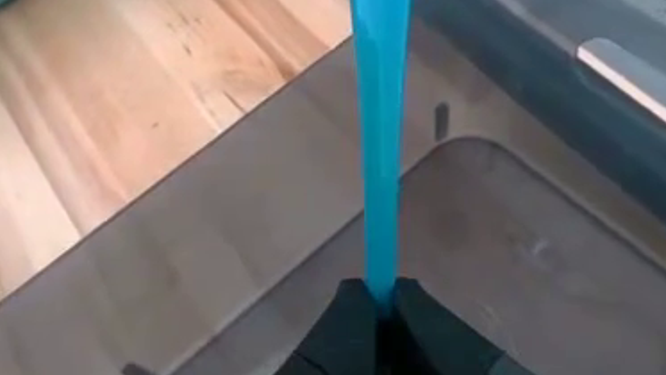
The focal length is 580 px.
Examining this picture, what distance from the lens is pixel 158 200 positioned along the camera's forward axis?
0.792ft

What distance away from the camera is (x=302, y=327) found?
20.7 centimetres

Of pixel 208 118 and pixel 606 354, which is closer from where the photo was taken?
pixel 606 354

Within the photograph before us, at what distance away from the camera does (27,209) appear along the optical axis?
247 millimetres

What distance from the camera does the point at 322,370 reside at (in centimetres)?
6.9

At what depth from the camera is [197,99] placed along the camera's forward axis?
265mm

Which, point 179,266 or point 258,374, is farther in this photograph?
point 179,266

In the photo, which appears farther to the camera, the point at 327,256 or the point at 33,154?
the point at 33,154

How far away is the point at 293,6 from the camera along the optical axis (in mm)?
286

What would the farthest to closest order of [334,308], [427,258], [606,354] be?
[427,258] > [606,354] > [334,308]

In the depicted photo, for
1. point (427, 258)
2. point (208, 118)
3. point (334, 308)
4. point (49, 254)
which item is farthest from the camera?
point (208, 118)

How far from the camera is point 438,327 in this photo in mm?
83

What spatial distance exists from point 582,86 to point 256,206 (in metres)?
0.134

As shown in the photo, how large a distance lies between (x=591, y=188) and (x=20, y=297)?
225 mm

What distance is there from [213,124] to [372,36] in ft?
0.563

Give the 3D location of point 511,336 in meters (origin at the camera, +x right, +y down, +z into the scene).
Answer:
(0.061, 0.051, 0.195)

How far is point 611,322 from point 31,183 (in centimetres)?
23.9

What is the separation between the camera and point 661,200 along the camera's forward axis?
0.205m

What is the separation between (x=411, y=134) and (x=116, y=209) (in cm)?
12.7

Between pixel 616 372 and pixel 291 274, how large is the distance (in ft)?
0.380

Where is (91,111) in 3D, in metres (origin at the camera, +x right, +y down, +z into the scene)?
(-0.112, -0.035, 0.269)

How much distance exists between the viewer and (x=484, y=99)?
0.244 metres

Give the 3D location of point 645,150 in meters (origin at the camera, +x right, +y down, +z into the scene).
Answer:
(0.113, -0.013, 0.210)
